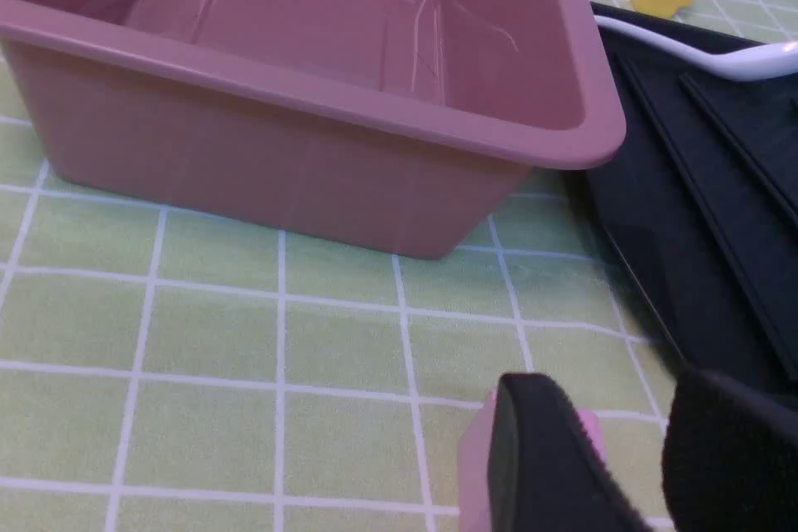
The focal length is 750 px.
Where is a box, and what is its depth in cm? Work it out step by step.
Position in the image: (251, 149)
Edges: (21, 95), (617, 95)
Span in the image = 617 - 21 = 596 px
True span ~ 20.2 cm
Depth = focal length * true span / span in the image = 750 * 20.2 / 596 = 25.4 cm
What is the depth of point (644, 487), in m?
0.26
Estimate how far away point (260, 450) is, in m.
0.23
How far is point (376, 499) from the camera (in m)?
0.23
